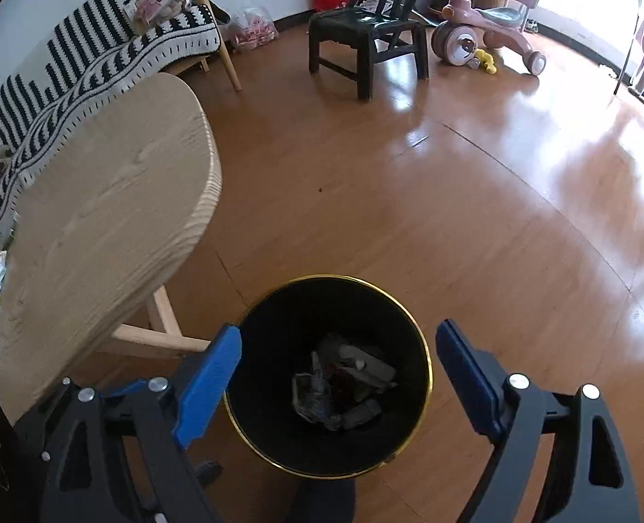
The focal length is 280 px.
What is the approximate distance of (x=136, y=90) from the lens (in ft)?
1.20

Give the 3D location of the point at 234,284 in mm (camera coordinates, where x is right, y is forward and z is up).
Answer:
(-212, 653, -57)

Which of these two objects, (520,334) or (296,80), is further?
(296,80)

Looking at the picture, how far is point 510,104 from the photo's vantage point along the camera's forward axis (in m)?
0.82

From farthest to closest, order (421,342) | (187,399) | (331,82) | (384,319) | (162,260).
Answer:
(331,82) > (384,319) > (421,342) > (162,260) > (187,399)

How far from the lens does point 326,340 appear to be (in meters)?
0.50

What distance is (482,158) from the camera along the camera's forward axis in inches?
27.84

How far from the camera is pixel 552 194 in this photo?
61.4 centimetres

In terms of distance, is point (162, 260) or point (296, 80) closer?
point (162, 260)

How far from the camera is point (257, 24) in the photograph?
1295mm

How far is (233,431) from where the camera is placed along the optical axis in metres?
0.51

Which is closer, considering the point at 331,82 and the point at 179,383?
the point at 179,383

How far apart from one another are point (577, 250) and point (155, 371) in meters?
1.15

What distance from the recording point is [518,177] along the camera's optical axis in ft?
2.16

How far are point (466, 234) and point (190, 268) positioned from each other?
711mm

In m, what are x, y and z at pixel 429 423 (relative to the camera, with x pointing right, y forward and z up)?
(0.203, 0.450, -0.316)

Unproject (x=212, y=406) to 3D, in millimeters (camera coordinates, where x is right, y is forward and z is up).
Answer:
(-38, 81, -49)

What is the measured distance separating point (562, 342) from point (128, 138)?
885mm

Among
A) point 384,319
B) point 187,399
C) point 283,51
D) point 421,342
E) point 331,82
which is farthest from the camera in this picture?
point 283,51

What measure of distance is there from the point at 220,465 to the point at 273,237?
56.8 cm

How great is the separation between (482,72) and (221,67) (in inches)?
58.69

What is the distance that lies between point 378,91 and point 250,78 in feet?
2.25

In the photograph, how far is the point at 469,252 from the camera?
0.59 m
